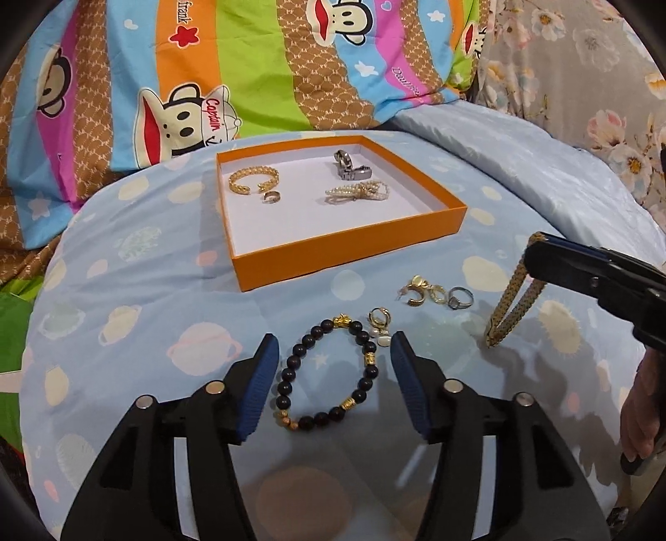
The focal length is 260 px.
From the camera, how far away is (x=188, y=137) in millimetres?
360

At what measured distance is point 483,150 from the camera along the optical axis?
36.6cm

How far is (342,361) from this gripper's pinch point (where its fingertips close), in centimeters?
2.2

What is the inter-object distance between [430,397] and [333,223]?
0.181m

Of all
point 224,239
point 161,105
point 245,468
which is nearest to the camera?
point 245,468

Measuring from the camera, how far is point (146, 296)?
15.9 cm

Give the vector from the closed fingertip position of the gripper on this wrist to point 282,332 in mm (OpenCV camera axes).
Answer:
(-31, 3, 22)

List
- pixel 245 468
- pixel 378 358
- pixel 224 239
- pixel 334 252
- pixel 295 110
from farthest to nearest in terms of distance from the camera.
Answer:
pixel 295 110
pixel 224 239
pixel 334 252
pixel 378 358
pixel 245 468

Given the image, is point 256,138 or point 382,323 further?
point 256,138

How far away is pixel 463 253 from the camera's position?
0.212 m

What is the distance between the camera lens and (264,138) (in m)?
0.370

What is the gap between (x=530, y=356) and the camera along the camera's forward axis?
141mm

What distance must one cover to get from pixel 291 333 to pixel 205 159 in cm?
30.6

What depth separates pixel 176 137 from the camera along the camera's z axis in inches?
13.81

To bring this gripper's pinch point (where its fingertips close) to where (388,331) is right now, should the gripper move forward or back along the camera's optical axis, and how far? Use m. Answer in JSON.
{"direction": "forward", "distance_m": 0.026}

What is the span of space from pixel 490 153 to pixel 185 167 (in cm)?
50.0

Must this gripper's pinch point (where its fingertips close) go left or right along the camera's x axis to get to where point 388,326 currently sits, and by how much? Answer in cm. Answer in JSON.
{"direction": "right", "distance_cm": 3.6}

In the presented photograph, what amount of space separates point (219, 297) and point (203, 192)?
159 mm

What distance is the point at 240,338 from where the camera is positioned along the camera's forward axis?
0.482ft

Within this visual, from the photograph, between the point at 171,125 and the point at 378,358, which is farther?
the point at 171,125

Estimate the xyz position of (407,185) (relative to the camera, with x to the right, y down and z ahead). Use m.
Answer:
(0.087, -0.099, 0.281)

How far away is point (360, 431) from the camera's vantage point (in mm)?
114

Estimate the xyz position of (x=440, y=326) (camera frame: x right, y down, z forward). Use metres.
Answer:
(0.073, 0.038, 0.160)

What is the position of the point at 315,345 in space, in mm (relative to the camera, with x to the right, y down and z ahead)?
(-10, 45, 148)

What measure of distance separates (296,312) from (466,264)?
0.491 feet

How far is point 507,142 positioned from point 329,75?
17.64 inches
